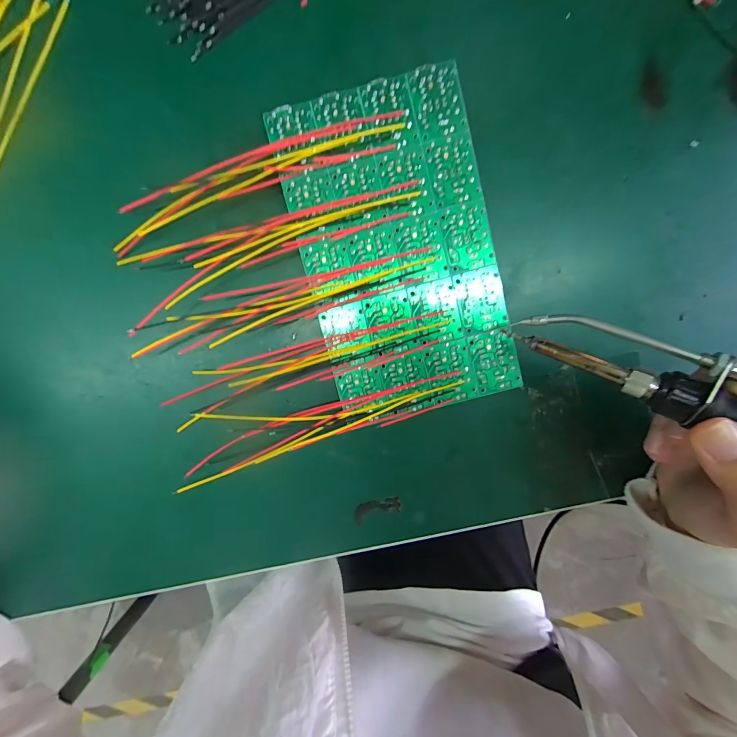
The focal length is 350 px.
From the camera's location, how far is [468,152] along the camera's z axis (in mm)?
185

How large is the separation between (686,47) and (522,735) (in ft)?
1.424

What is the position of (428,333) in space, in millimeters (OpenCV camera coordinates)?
(33, -20, 196)

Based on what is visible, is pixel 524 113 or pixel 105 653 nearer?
pixel 524 113

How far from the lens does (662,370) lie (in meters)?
0.155

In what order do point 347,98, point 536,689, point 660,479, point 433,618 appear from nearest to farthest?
point 347,98 < point 660,479 < point 536,689 < point 433,618

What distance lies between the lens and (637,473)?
21.6cm

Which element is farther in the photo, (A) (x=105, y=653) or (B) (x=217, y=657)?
(A) (x=105, y=653)

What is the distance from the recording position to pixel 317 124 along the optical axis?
0.184 metres

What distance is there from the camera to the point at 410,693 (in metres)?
0.272

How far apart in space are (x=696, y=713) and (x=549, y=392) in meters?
0.245

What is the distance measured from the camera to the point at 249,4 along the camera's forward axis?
0.618ft

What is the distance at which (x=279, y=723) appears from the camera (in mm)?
177

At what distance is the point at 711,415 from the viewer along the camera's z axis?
136 mm

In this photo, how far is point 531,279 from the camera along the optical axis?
20.6cm

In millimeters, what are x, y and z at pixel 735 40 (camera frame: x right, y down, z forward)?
(199, -179, 191)

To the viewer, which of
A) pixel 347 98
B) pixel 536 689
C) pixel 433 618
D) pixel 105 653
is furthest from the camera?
pixel 105 653

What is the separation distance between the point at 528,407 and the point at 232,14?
0.900 feet

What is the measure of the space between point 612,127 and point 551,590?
1263 mm

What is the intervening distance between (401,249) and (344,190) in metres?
0.043

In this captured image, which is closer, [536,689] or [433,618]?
[536,689]

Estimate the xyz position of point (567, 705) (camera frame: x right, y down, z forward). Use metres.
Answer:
(0.151, 0.257, 0.267)

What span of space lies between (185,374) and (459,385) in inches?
6.45
